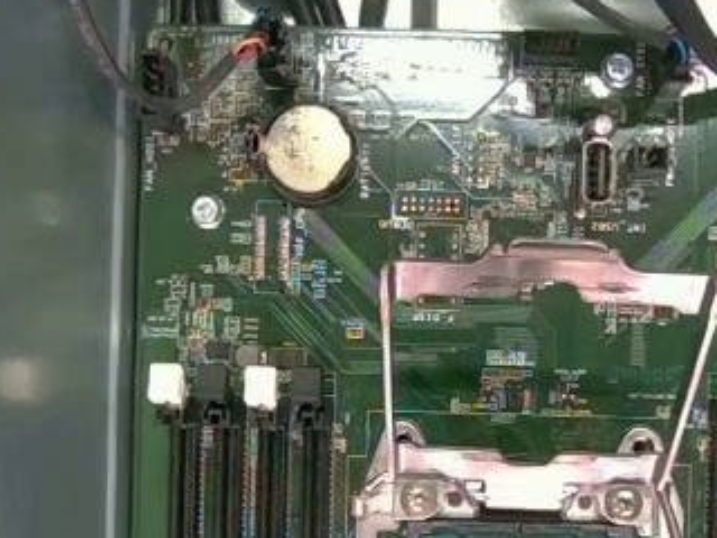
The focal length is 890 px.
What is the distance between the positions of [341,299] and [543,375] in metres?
0.051

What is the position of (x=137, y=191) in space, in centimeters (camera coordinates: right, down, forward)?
(-5.1, -1.8, 22.1)

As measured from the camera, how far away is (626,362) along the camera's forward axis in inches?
7.93

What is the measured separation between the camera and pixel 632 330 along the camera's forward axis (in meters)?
0.202

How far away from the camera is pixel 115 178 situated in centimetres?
21.3

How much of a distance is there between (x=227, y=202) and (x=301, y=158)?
2.2 cm

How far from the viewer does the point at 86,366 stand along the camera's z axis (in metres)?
0.197

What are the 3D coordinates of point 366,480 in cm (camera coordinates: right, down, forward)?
(0.2, 4.9, 20.4)

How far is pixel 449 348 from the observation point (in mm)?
207

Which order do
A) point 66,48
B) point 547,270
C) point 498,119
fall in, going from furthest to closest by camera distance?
point 498,119 → point 66,48 → point 547,270

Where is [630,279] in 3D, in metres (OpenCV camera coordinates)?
(0.048, 0.002, 0.155)

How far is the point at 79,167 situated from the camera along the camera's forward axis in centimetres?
19.5

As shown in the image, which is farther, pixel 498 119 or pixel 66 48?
pixel 498 119

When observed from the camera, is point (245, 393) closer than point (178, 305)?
Yes

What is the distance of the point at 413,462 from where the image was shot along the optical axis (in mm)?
201

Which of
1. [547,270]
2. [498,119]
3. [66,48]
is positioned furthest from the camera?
[498,119]

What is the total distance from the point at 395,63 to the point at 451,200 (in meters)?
0.035

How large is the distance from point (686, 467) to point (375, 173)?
0.101 m

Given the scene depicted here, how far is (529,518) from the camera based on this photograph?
0.196 meters

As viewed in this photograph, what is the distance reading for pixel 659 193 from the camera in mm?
205

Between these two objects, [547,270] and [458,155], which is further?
[458,155]

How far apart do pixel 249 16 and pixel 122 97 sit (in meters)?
0.044

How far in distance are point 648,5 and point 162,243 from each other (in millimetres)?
133
